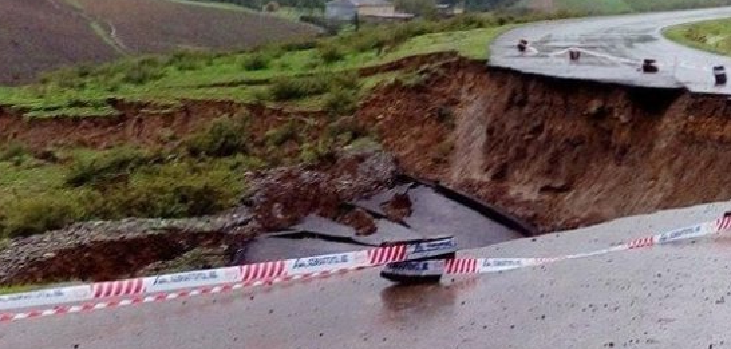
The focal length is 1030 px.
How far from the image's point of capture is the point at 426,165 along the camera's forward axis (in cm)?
2021

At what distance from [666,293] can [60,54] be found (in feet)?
127

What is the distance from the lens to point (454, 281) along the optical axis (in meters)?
9.43

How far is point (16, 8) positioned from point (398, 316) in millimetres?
43465

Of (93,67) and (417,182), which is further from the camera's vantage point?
(93,67)

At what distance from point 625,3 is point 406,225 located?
64346mm

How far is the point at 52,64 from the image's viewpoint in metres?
41.8

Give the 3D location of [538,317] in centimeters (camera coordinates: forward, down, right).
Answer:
(811, 114, 138)

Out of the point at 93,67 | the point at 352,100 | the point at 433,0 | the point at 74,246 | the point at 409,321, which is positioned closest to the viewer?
the point at 409,321

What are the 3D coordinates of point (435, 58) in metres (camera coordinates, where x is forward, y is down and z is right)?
(22.71, -2.58, 1.56)

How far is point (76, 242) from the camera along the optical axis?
1518 cm

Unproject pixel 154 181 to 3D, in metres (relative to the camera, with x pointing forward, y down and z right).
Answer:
(17.54, 0.11, -3.58)

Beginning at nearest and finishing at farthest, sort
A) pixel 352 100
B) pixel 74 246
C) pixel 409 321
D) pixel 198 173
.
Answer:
1. pixel 409 321
2. pixel 74 246
3. pixel 198 173
4. pixel 352 100

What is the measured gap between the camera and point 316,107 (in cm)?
2218

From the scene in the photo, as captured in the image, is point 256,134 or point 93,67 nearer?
point 256,134

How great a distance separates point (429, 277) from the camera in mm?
9362

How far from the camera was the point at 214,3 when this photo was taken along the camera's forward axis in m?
64.2

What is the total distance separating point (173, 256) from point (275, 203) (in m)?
2.66

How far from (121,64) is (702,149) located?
21841mm

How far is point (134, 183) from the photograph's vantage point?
1780 cm

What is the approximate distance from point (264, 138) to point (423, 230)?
4.69 metres

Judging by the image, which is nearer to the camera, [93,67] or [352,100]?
[352,100]

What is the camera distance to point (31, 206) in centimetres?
1566
